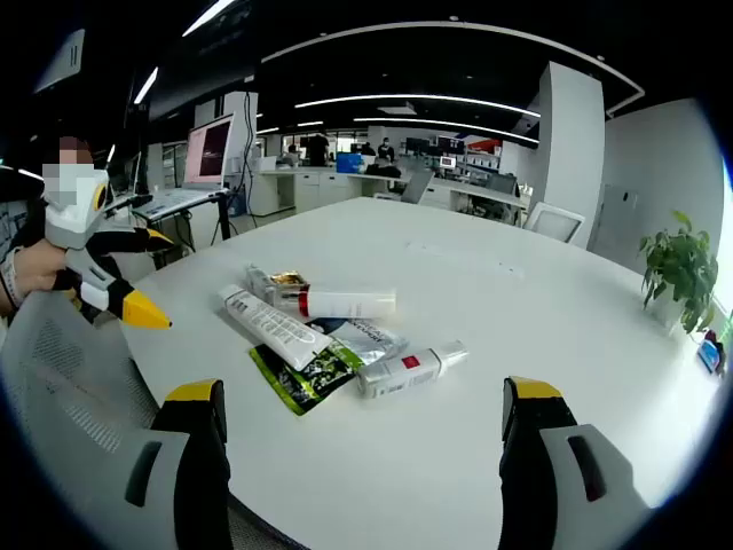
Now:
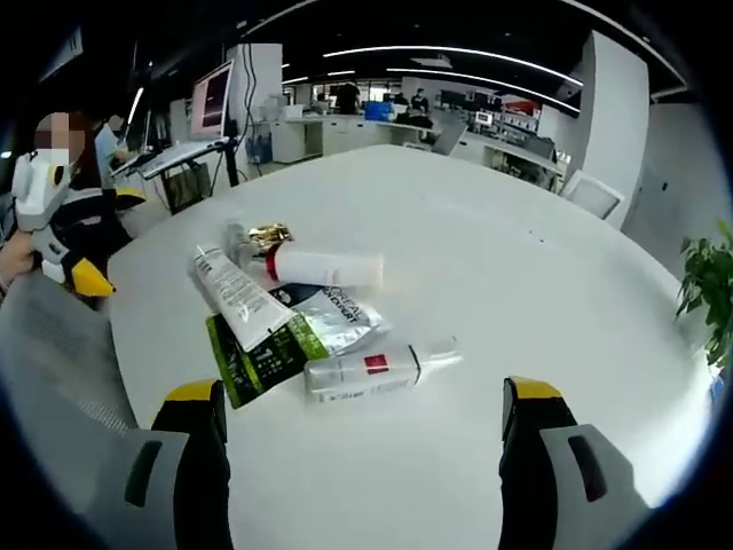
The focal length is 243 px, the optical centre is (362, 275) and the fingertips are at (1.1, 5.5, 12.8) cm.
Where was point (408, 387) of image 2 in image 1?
[434, 378]
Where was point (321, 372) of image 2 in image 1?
[372, 372]
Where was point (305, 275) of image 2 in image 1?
[332, 310]
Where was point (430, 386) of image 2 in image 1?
[449, 376]
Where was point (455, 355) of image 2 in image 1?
[463, 352]
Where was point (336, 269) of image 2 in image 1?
[358, 304]
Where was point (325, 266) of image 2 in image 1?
[350, 301]
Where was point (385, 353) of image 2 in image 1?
[414, 355]
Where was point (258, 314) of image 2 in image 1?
[302, 341]
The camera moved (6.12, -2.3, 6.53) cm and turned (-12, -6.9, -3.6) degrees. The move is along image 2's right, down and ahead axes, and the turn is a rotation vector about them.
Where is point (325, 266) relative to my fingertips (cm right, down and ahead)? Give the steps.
Same point in image 1: (350, 301)
Lens distortion: small
With the camera's turn undone = (350, 301) rotated by (12, 6.9, 3.6) degrees = (379, 250)
Shift in x = 379 - 325 = 54 px
Pixels from centre = 379 - 362 = 17 px
Depth = (focal length * move right - pixels from centre * move ahead) / shift = (243 * 6.12 - 17 * 6.53) / 54 = (1487.16 - 111.01) / 54 = 1376.15 / 54 = 25.5 cm
Right of the camera = (x - centre x) * depth / focal length = (325 - 362) * 25.5 / 243 = -3.9 cm
Down from the camera = (y - centre y) * depth / focal length = (266 - 275) * 25.5 / 243 = -0.9 cm
Offset = (right, down, depth) - fingertips = (-3.9, -0.9, 25.5) - (1.1, 5.5, 12.8) = (-5.0, -6.4, 12.7) cm
Between the fingers? no
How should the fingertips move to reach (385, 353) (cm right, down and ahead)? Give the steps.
Same point in image 1: (414, 355)
Lens distortion: small
With the camera's turn undone = (414, 355) rotated by (12, 6.9, 3.6) degrees = (439, 307)
Shift in x = 439 - 385 = 54 px
Pixels from centre = 439 - 362 = 77 px
Depth = (focal length * move right - pixels from centre * move ahead) / shift = (243 * 6.12 - 77 * 6.53) / 54 = (1487.16 - 502.81) / 54 = 984.35 / 54 = 18.2 cm
Right of the camera ≈ 1.8 cm
Down from the camera ≈ 6.1 cm
Offset = (right, down, depth) - fingertips = (1.8, 6.1, 18.2) - (1.1, 5.5, 12.8) = (0.7, 0.6, 5.4) cm
Between the fingers? no
